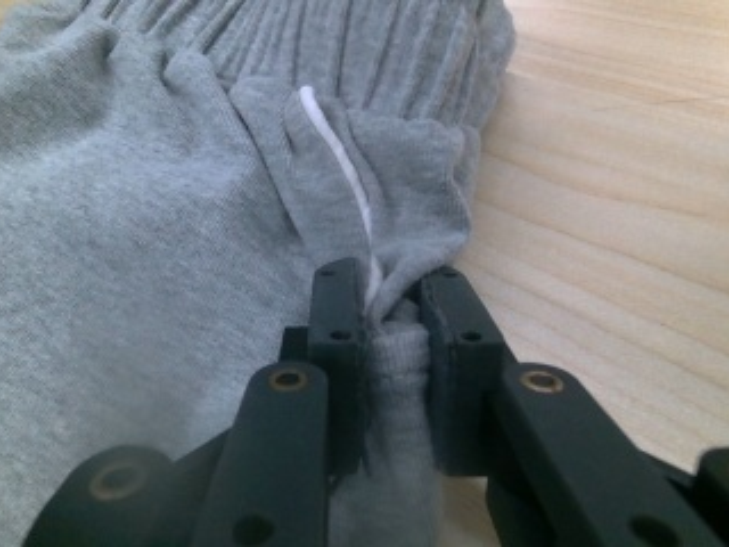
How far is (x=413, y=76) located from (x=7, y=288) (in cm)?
9.8

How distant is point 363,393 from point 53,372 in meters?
0.060

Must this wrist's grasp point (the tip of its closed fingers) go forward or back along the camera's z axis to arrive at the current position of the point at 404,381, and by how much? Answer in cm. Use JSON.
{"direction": "back", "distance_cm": 2.9}

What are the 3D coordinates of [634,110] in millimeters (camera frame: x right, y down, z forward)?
(74, -45, 139)

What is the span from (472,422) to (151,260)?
0.070m

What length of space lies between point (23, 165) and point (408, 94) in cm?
8.8

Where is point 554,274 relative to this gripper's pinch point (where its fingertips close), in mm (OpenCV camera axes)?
(42, -6, 7)

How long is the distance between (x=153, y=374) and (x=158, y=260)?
2.3 cm

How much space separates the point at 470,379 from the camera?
0.244 ft

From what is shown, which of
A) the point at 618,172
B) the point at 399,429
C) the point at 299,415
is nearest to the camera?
the point at 299,415

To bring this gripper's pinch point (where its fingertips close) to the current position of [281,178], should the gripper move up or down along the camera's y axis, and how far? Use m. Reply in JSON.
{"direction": "up", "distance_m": 0.028}

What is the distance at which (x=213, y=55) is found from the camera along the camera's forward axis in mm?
137

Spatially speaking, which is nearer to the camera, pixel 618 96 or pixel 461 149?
pixel 461 149

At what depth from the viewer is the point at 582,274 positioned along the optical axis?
0.119 metres

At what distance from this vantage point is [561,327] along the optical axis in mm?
113

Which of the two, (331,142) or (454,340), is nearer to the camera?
(454,340)

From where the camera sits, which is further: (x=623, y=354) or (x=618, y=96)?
(x=618, y=96)

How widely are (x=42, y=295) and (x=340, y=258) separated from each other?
0.199 ft

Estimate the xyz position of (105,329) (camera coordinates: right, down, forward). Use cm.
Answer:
(-5.2, 1.1, 9.7)

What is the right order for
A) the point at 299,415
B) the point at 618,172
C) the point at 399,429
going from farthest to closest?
1. the point at 618,172
2. the point at 399,429
3. the point at 299,415

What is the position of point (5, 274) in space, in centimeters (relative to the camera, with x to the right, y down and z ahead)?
(-7.3, 0.0, 9.6)

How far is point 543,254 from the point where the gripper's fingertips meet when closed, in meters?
0.043

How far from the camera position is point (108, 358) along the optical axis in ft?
0.311

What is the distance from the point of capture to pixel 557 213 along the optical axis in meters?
0.128

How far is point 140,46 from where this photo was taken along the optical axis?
142mm

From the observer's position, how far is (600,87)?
145 mm

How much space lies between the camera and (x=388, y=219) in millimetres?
105
